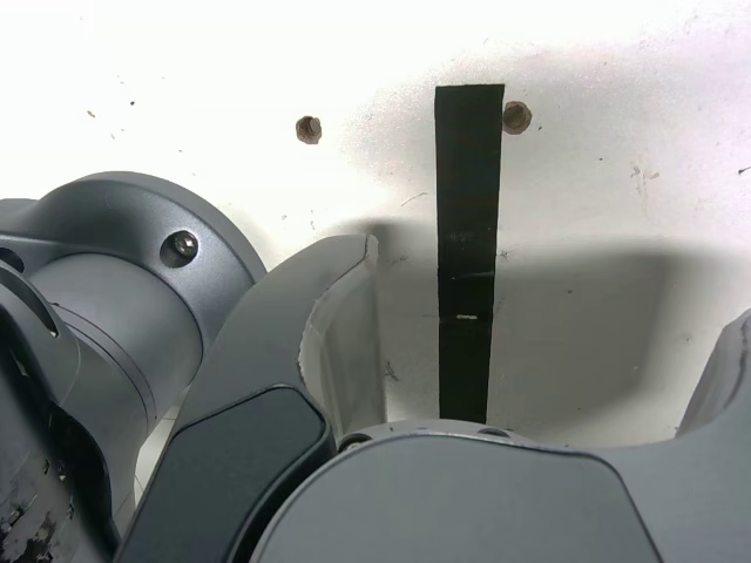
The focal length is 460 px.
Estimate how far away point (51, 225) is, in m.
0.157
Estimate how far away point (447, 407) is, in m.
0.197
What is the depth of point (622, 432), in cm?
18.8
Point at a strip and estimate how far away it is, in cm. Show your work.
Pixel: (467, 245)
Edges: (438, 251), (495, 254)
Span in pixels = √((495 - 438)² + (254 - 251)²) = 57 px
Physical span ≈ 2.0 cm
Depth = focal length · physical span / span in pixels = 460 · 2.0 / 57 = 16.1 cm
